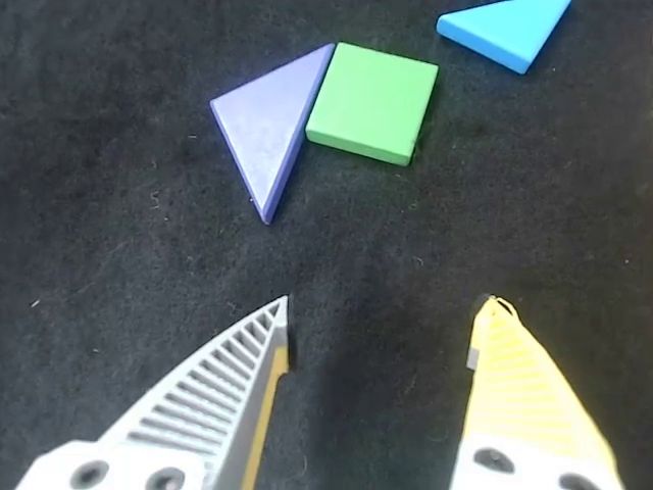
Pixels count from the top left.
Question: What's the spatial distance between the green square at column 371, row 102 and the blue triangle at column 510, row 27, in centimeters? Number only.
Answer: 5.5

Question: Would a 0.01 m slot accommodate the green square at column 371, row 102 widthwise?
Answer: nope

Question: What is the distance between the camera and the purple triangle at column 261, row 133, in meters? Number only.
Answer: 0.161

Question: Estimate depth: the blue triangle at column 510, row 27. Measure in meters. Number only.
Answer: 0.161

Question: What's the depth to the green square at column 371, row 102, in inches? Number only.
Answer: 6.2

